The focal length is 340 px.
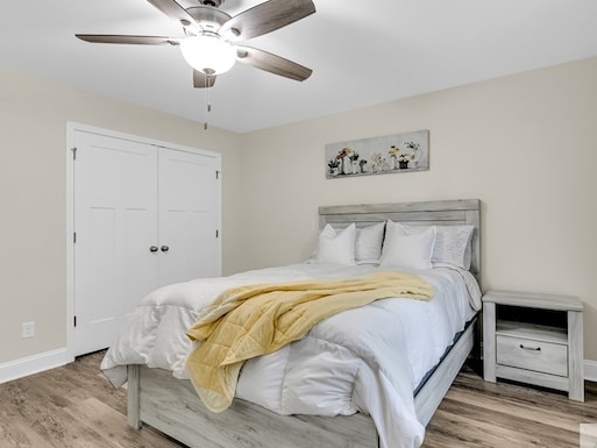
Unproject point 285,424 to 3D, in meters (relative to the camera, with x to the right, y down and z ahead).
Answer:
(-0.05, 0.81, 1.40)

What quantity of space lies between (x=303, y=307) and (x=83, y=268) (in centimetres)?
265

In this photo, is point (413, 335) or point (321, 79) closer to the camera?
point (413, 335)

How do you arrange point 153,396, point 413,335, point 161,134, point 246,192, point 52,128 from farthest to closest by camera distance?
point 246,192 > point 161,134 > point 52,128 > point 153,396 > point 413,335

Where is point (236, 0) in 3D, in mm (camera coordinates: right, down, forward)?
(-331, -1230, 1937)

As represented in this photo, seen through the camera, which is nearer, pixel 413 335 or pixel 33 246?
pixel 413 335

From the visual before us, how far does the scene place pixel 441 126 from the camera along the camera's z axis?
3.04 m

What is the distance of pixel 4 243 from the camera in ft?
9.33

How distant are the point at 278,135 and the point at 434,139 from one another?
1932mm

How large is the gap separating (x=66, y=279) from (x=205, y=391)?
7.54 ft

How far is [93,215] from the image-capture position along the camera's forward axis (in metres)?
3.32

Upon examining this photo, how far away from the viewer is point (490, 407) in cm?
203

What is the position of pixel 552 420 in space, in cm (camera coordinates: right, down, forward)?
(147, 113, 186)

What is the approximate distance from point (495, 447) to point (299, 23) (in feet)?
8.51

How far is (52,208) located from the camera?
3090 millimetres

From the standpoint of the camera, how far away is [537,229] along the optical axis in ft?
8.41

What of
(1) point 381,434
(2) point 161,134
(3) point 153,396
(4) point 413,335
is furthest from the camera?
(2) point 161,134

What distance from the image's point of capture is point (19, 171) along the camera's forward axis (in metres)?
2.92

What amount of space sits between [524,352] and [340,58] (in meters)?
2.47

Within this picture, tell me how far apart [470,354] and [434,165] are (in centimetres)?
168

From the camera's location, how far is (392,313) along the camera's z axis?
1.47 metres

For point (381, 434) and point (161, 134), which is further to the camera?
point (161, 134)

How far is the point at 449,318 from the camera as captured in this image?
1964mm
